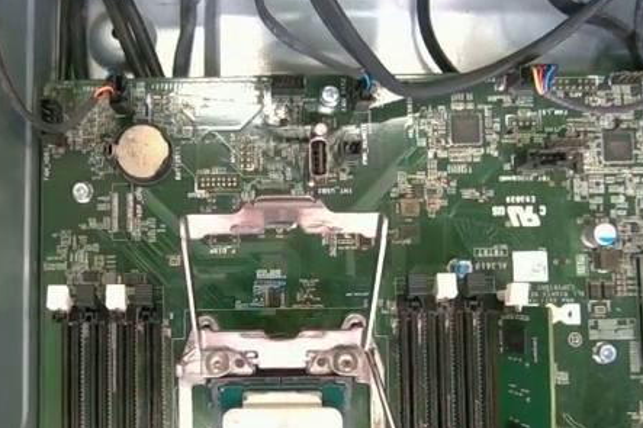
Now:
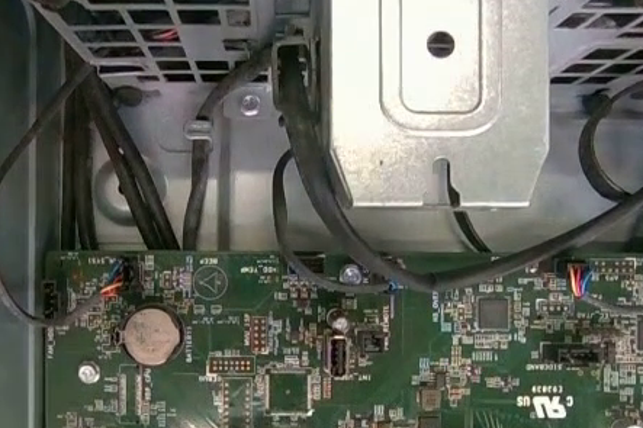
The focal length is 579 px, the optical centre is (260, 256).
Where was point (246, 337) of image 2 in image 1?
[232, 155]
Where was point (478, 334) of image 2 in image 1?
[452, 148]
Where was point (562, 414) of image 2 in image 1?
[536, 222]
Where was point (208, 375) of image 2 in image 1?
[196, 191]
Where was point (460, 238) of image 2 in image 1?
[433, 71]
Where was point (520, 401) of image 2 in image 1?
[495, 210]
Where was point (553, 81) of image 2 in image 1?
out of view
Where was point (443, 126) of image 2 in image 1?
out of view
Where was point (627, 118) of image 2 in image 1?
out of view
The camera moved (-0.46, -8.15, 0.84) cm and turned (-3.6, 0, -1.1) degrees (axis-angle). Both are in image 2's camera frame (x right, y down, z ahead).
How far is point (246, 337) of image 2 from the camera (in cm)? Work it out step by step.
Same point in image 1: (232, 155)
Lens distortion: small
Corrected for the turn = (232, 155) rotated by (3.6, 0, 1.1) degrees = (234, 117)
Shift in y = 117 - 337 = -220 px
Pixels from centre = 117 - 256 = -139 px
Depth = (focal length × move down - pixels from centre × move ahead) / shift = (579 × (-8.15) - (-139) × 0.84) / (-220) = (-4718.85 - (-116.76)) / (-220) = -4602.09 / (-220) = 20.9 cm
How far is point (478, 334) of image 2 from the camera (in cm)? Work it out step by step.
Same point in image 1: (452, 148)
Lens distortion: small
Corrected for the turn = (452, 148) rotated by (3.6, 0, 1.1) degrees = (457, 114)
Shift in y = 114 - 334 = -220 px
Pixels from centre = 114 - 256 = -142 px
Depth = (focal length × move down - pixels from centre × move ahead) / shift = (579 × (-8.15) - (-142) × 0.84) / (-220) = (-4718.85 - (-119.28)) / (-220) = -4599.57 / (-220) = 20.9 cm
